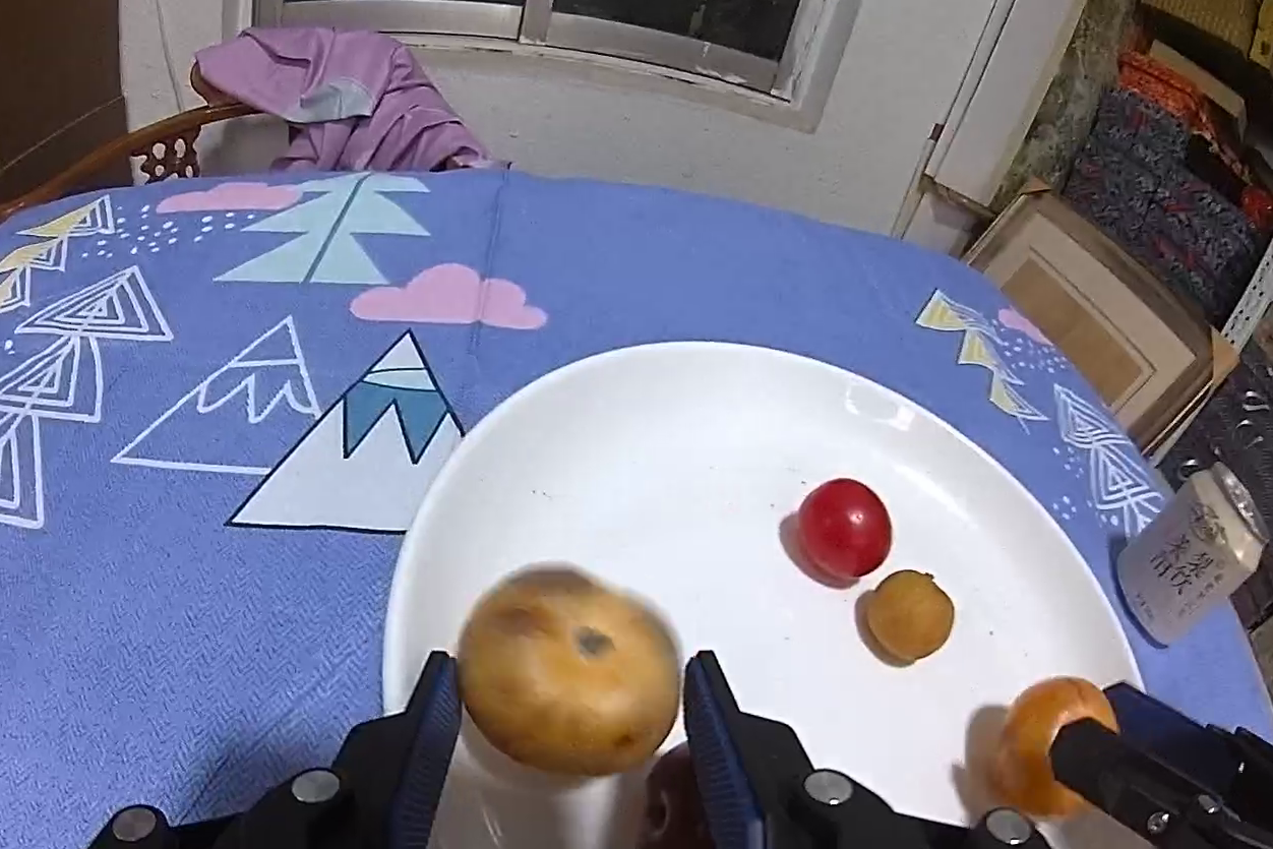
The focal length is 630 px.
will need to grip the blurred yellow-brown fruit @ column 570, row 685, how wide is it about 0.044 m
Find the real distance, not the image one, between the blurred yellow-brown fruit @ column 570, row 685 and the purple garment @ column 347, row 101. about 0.876 m
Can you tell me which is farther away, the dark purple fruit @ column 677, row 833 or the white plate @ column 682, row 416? the white plate
